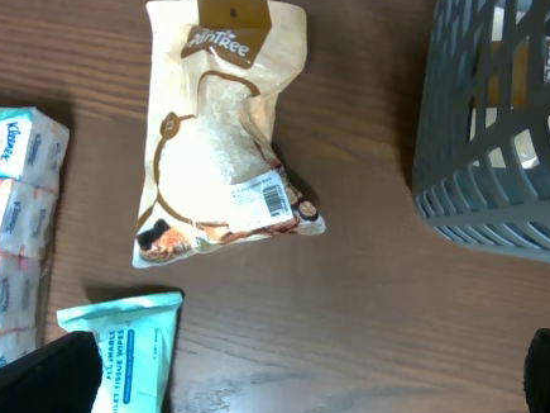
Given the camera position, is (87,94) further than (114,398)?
Yes

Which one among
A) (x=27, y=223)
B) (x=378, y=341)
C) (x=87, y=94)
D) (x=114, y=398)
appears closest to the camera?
(x=114, y=398)

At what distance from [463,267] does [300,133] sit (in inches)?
7.16

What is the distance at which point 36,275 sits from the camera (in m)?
0.326

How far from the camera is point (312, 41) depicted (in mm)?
372

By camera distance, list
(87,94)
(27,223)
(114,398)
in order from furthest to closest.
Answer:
(87,94) > (27,223) > (114,398)

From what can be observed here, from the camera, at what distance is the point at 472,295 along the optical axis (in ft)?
1.117

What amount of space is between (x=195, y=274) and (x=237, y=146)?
11.1 centimetres

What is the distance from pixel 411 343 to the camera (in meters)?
0.335

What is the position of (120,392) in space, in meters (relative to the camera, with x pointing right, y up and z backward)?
(-0.107, -0.129, -0.288)

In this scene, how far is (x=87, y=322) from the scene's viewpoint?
0.302 m

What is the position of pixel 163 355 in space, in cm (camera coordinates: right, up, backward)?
(-8.4, -11.2, -31.2)

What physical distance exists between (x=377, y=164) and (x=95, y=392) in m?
0.303

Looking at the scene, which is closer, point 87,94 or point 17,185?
point 17,185

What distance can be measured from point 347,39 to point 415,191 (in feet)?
0.505

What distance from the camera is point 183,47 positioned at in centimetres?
34.2

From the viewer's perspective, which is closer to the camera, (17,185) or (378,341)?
(17,185)

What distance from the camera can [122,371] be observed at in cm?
29.1

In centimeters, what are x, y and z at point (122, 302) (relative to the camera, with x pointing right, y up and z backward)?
(-11.7, -7.3, -31.9)

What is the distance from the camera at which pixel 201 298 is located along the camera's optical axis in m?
0.341

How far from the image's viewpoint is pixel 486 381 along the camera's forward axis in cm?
33.1

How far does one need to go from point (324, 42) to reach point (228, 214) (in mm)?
182
